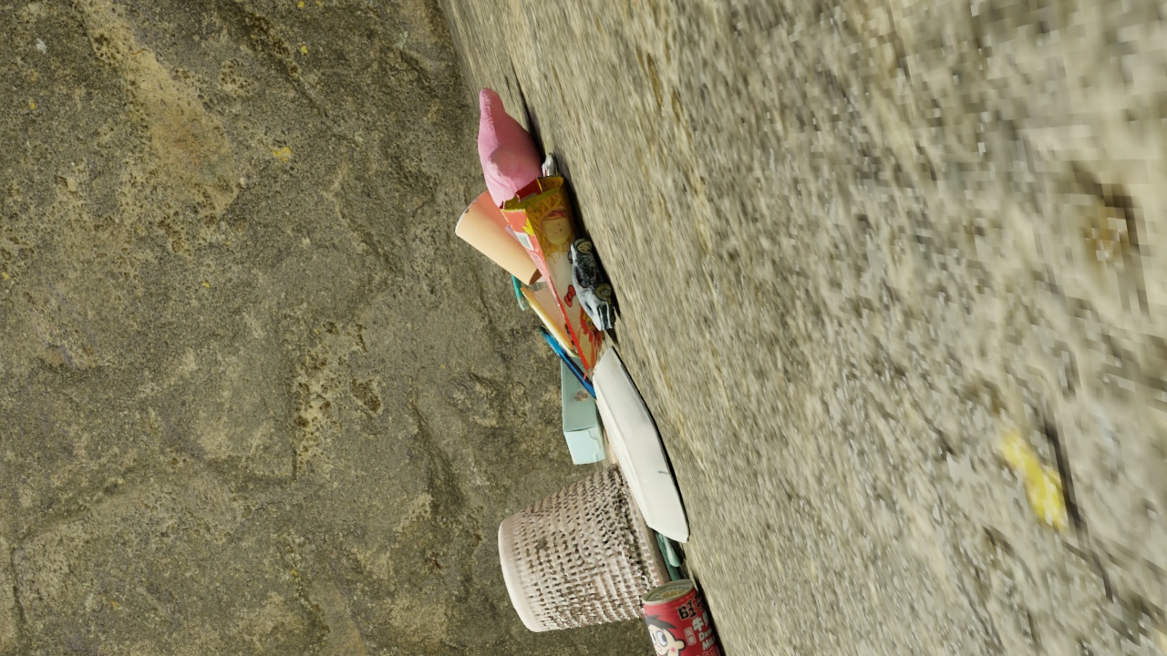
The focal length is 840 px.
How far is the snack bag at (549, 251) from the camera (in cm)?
91.9
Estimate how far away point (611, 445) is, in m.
1.191
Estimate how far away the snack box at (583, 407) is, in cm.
126.4
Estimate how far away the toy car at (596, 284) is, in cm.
83.5
